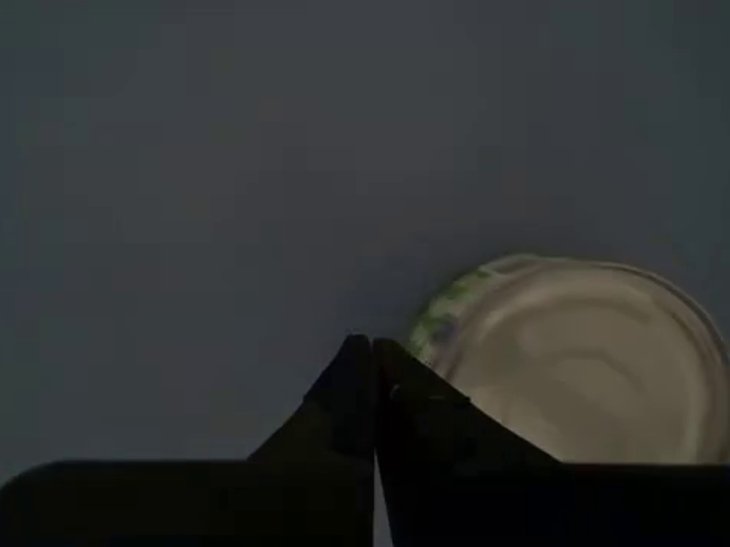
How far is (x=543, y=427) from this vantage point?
0.130 m

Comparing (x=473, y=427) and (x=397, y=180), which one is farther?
(x=397, y=180)

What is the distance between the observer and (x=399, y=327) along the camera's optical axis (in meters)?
0.141

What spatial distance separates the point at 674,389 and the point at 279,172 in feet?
0.395

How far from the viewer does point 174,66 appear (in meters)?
0.125

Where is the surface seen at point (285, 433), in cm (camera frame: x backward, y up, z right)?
(-6.4, -2.1, -1.1)

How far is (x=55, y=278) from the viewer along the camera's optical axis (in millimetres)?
126

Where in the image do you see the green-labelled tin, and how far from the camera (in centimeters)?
[431,328], 13.4 centimeters

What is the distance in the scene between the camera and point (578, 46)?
0.140 meters

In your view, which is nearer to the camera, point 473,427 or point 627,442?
point 473,427

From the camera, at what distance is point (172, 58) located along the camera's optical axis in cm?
12.5

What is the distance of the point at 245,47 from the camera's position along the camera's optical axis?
5.01 inches

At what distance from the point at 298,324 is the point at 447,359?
42mm

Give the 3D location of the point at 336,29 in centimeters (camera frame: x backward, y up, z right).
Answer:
(-13.0, 6.5, -0.8)

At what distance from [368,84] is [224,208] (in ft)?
0.168

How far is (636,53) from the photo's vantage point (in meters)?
0.143

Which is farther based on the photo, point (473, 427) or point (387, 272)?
point (387, 272)

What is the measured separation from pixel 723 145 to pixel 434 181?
8.7cm
